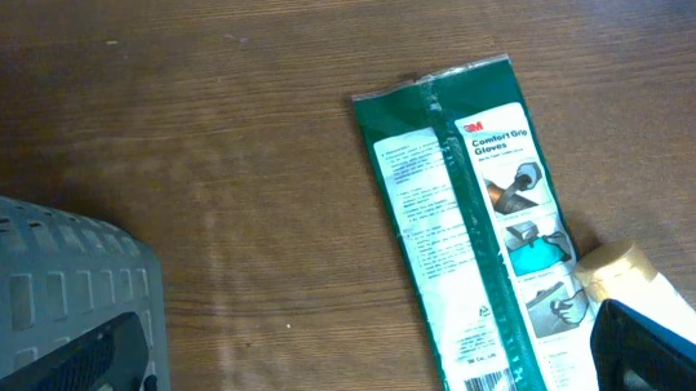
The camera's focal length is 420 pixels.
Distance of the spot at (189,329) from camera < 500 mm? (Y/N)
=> Y.
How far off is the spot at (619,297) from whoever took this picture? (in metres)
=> 0.288 m.
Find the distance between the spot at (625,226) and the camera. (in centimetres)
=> 33.3 cm.
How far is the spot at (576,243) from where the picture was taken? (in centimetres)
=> 33.5 cm.
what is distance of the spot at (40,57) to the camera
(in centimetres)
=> 40.5 cm.
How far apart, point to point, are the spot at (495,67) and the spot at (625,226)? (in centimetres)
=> 16.9 cm.
